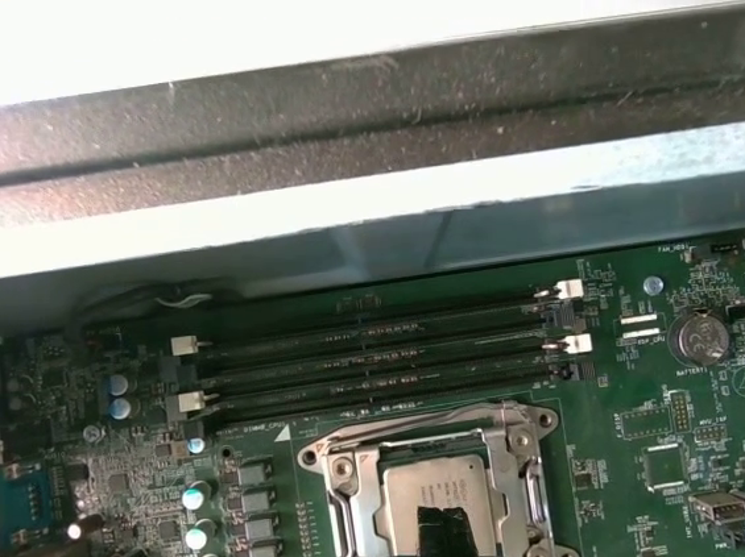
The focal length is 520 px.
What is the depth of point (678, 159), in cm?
6.0
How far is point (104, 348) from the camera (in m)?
0.203
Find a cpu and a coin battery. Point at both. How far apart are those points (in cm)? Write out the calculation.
Cpu: pixel (431, 491), depth ≈ 19.7 cm
Coin battery: pixel (704, 339), depth ≈ 20.4 cm
Difference in the image plane ≈ 12.2 cm
Depth difference = 20.4 - 19.7 = 0.7 cm
Distance = √(difference in the image plane² + depth difference²) = √(12.2² + 0.7²) = 12.2 cm
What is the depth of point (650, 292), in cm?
21.0
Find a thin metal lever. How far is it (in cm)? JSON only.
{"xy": [385, 443], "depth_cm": 20.1}
